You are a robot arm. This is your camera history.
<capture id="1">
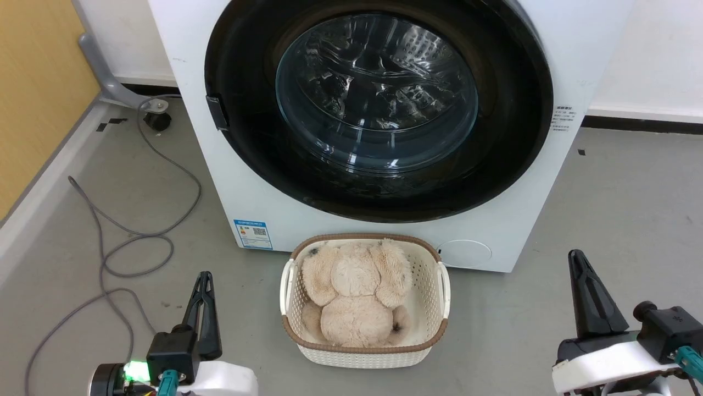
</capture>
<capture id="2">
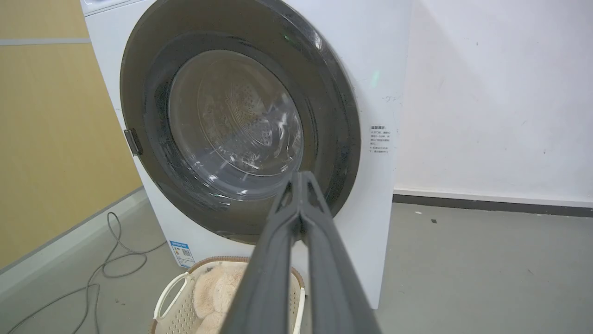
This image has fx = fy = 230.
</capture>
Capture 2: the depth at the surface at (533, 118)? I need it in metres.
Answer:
The camera is 0.697 meters from the surface at (533, 118).
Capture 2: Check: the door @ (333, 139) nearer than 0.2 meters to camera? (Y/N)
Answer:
N
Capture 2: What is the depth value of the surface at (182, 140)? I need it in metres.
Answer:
0.516 meters.
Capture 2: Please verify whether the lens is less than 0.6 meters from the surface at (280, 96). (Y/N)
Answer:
Y
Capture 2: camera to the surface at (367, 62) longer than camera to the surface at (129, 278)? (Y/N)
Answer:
N
